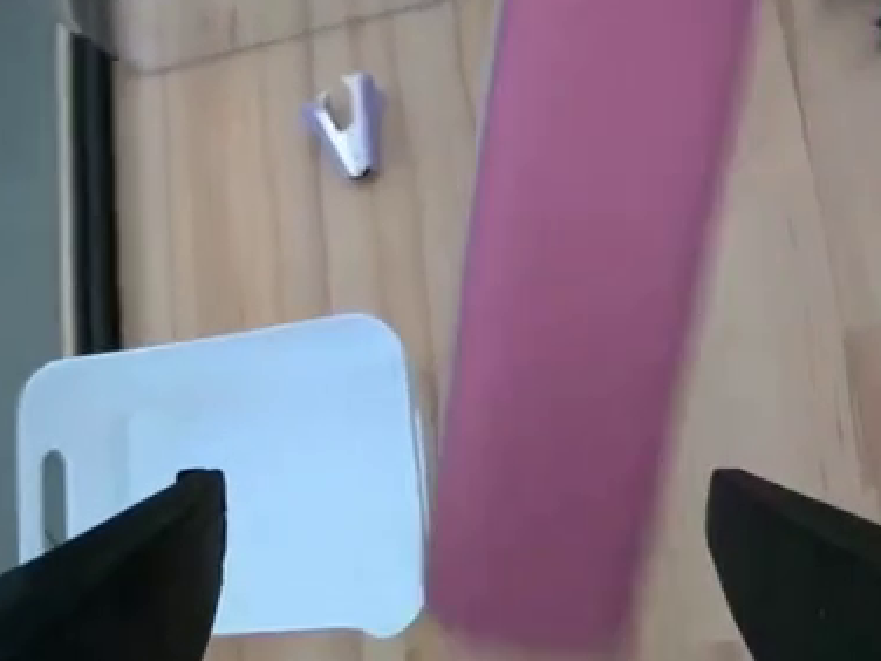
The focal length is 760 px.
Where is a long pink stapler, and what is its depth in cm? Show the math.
Location: (626, 19)
Endpoints: (464, 274), (691, 308)
Apparent size = √((691 − 464)² + (308 − 274)²) = 230 px
True size ≈ 2.8 cm
Distance = focal length × true size / apparent size = 760 × 2.8 / 230 = 9.3 cm
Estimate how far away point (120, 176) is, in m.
0.468
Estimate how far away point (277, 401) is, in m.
0.414
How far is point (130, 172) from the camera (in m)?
0.468
